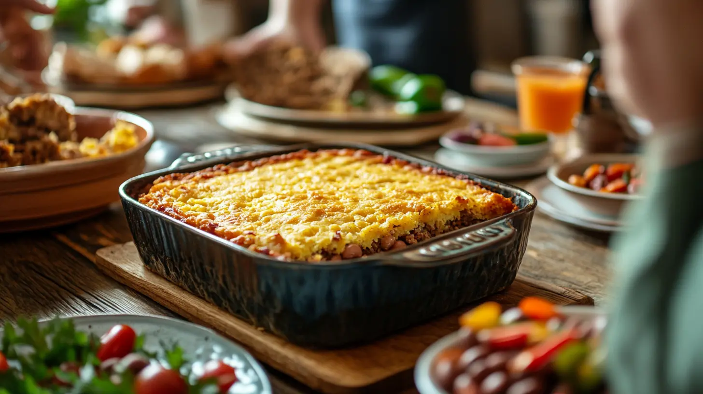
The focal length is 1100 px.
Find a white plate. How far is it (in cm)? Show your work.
Position in the image: (349, 117)
Edge pixels: (227, 98), (461, 112)
Size in the image = sqrt((461 - 227)^2 + (112 - 98)^2) = 234 px
Real size: about 27.6 cm
Depth = focal length * real size / size in the image = 1100 * 27.6 / 234 = 129.7 cm
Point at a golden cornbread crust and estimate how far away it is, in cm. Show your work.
Position in the image: (325, 203)
Edge pixels: (139, 200), (516, 208)
Size in the image = sqrt((516 - 139)^2 + (208 - 200)^2) = 377 px
Real size: about 29.5 cm
Depth = focal length * real size / size in the image = 1100 * 29.5 / 377 = 86.1 cm
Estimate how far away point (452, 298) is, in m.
0.817
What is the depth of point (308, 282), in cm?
75.9
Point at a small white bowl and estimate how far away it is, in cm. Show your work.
Position in the image: (499, 152)
Edge pixels: (439, 143), (546, 155)
Size in the image = sqrt((546 - 439)^2 + (155 - 143)^2) = 108 px
Real size: about 11.0 cm
Depth = focal length * real size / size in the image = 1100 * 11.0 / 108 = 112.0 cm
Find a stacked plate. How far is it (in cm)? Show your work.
Position in the image: (346, 119)
Edge pixels: (217, 117), (464, 117)
Size in the image = 464 - 217 = 247 px
Real size: about 29.0 cm
Depth = focal length * real size / size in the image = 1100 * 29.0 / 247 = 129.1 cm
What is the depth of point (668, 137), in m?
0.661
